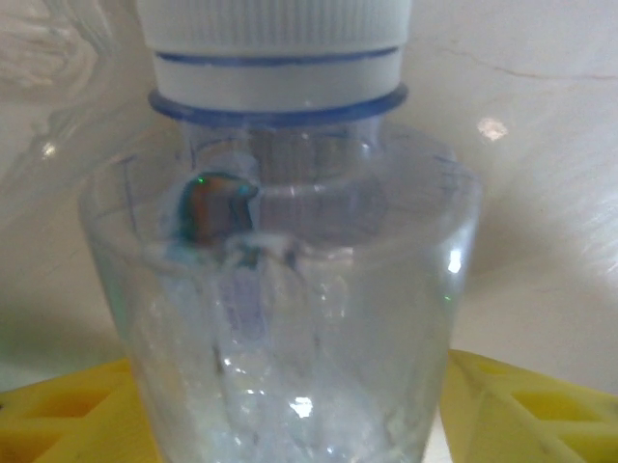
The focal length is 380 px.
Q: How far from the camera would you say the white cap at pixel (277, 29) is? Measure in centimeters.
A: 7.5 cm
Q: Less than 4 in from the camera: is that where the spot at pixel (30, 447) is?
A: yes
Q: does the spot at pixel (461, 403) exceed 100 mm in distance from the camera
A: no
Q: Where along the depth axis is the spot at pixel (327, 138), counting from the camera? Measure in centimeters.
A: 8.7 cm
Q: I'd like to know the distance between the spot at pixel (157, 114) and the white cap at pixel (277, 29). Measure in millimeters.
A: 31 mm
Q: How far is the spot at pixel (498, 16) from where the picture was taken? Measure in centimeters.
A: 6.9 cm
